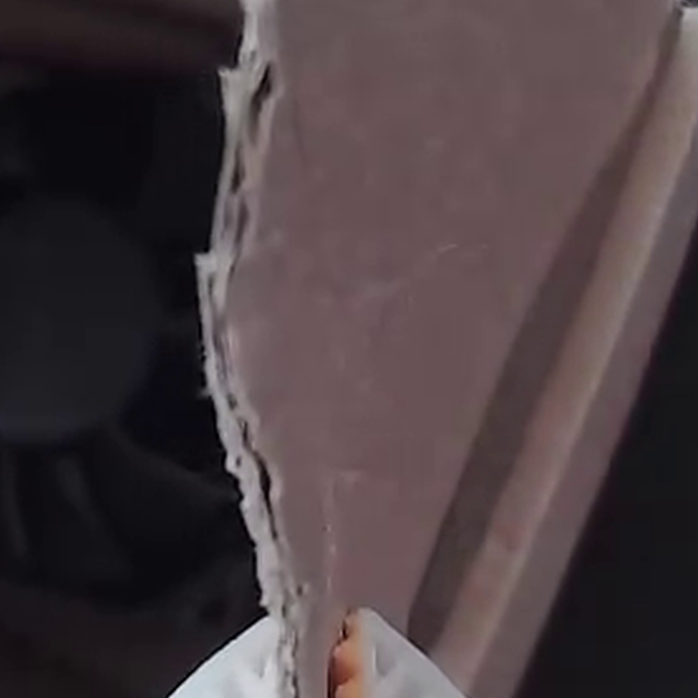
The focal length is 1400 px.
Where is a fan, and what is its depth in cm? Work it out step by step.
Pixel: (39, 444)
Edges: (23, 89), (55, 590)
Apparent size = sqrt((55 - 23)**2 + (590 - 89)**2) = 502 px
True size ~ 9.9 cm
Distance = focal length * true size / apparent size = 1400 * 9.9 / 502 = 27.6 cm
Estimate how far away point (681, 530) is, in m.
0.235
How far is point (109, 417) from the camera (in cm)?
25.4
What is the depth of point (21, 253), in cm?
26.2
